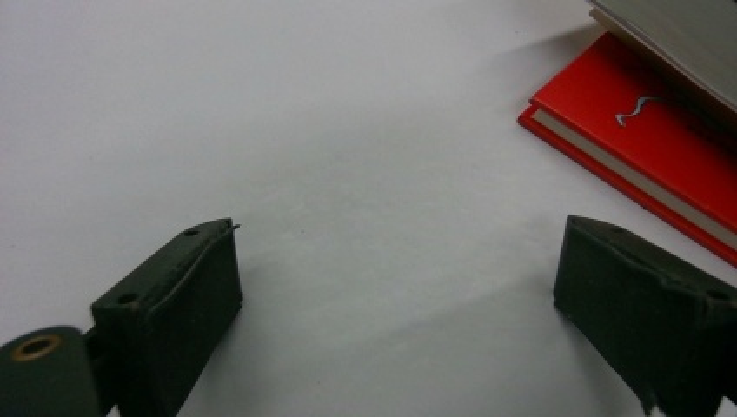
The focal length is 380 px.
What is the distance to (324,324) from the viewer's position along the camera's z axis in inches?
3.78

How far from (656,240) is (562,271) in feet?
0.14

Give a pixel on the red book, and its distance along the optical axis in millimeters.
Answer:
(661, 148), 109 millimeters

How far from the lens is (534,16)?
0.509 feet

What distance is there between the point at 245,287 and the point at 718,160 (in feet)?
0.45

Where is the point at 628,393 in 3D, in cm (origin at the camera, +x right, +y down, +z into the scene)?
(6.1, 4.4, 8.8)

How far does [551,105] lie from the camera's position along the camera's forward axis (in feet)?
0.38

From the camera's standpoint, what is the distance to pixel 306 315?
0.319 feet

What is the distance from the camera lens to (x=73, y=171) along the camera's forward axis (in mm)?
116

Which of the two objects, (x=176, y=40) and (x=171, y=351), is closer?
(x=171, y=351)

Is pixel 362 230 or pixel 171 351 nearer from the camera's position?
pixel 171 351

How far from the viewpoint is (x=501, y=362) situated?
0.301 feet

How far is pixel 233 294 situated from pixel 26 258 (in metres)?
0.06

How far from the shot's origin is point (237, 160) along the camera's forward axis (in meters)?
0.12

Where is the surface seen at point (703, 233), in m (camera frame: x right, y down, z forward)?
(0.093, 0.007, 0.104)

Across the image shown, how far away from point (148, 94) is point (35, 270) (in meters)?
0.07

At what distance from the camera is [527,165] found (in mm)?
119

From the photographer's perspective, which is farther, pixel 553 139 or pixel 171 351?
pixel 553 139
